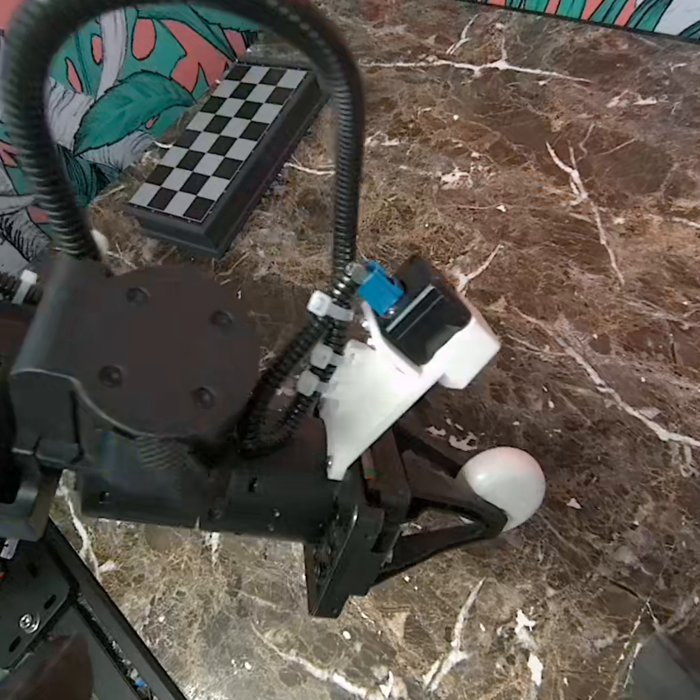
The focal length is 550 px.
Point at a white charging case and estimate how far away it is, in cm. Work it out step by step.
Location: (507, 481)
Opposite edges: (479, 454), (535, 512)
Size in the image = √((535 − 479)² + (512 − 454)²) = 81 px
True size ≈ 4.4 cm
Depth = focal length × true size ÷ size in the image = 550 × 4.4 ÷ 81 = 29.9 cm
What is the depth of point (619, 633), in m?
0.334
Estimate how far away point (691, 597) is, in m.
0.334
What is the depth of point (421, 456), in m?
0.295
